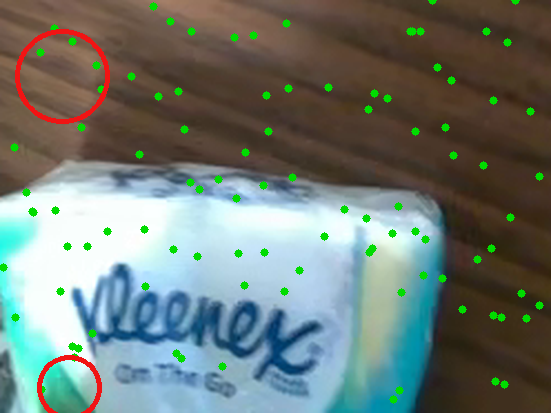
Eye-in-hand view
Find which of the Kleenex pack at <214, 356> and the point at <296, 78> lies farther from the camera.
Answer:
The point at <296, 78>.
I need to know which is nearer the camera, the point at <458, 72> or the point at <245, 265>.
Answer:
The point at <245, 265>.
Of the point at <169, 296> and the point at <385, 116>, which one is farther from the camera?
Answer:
The point at <385, 116>.
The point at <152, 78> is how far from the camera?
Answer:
Around 4.1 inches.
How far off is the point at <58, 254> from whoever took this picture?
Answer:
Around 3.0 inches.
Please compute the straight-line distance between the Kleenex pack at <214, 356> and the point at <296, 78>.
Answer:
Around 1.7 inches.
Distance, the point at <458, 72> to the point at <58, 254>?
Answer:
Around 2.2 inches.
